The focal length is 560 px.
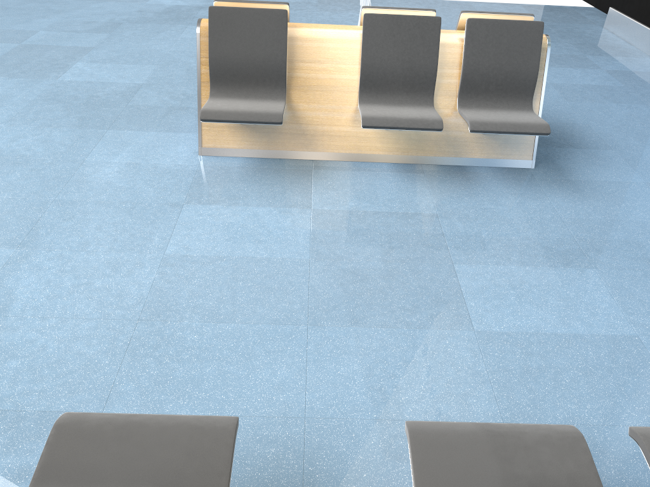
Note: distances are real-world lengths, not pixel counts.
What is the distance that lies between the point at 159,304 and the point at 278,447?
0.93m

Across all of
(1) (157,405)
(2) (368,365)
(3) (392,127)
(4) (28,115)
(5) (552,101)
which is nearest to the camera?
(1) (157,405)

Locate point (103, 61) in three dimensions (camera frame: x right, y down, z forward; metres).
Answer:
(-2.09, -1.72, 5.29)

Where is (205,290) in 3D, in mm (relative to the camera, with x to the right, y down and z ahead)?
(-557, 221, 2636)

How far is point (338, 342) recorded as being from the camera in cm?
240

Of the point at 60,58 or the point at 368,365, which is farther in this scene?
the point at 60,58

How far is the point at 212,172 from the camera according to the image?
359 centimetres

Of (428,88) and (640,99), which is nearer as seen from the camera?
(428,88)

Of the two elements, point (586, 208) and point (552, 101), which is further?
point (552, 101)

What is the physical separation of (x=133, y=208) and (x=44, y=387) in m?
1.30

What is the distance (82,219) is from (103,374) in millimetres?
1193

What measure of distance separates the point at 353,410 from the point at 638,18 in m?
7.28

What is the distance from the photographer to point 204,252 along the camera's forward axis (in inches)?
113

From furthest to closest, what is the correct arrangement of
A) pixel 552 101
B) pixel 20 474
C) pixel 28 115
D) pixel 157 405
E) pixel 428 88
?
pixel 552 101
pixel 28 115
pixel 428 88
pixel 157 405
pixel 20 474

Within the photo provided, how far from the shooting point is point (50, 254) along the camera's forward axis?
9.21 ft

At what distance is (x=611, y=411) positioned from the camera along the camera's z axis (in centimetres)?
216

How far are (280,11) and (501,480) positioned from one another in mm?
2993

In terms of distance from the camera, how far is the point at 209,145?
376cm

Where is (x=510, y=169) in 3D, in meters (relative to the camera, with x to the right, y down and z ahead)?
(1.26, -0.50, 3.81)

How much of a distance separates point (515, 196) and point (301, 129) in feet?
4.72

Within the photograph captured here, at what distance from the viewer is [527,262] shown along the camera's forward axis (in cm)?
294

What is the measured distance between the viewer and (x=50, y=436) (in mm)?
1490

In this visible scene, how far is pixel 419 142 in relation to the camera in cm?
379
